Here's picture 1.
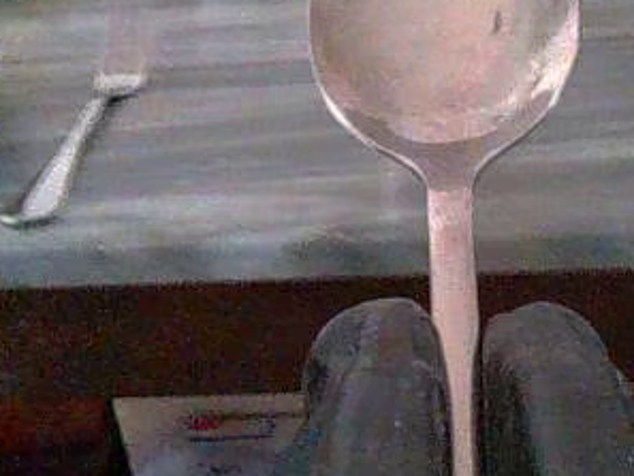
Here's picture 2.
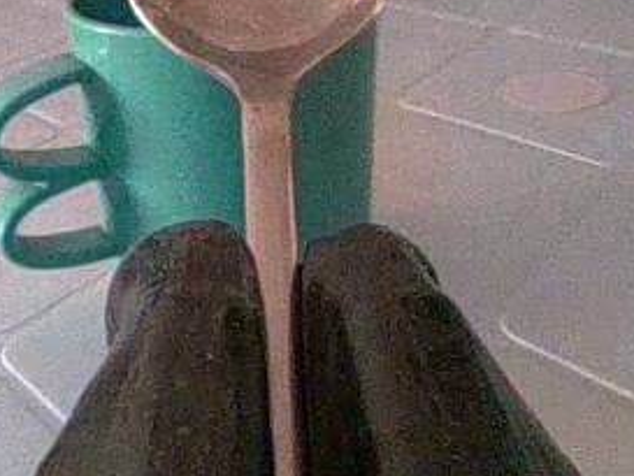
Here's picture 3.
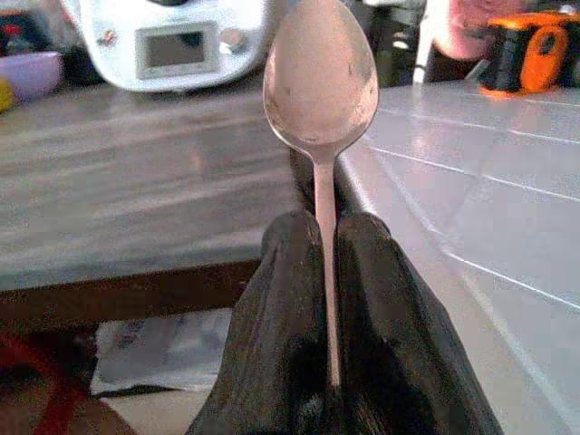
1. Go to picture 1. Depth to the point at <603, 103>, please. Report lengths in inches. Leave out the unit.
16.1
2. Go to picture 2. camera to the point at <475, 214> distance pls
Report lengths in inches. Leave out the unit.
12.5
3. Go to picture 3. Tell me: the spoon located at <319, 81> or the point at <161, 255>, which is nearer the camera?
spoon located at <319, 81>
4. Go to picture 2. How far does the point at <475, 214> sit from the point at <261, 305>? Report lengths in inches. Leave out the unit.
9.4
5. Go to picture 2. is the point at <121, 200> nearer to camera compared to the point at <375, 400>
no
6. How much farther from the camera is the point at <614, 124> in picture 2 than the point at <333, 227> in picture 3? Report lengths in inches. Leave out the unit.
10.5
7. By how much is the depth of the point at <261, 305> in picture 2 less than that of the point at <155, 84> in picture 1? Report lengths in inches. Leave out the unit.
14.9
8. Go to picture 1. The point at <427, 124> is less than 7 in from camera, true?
yes
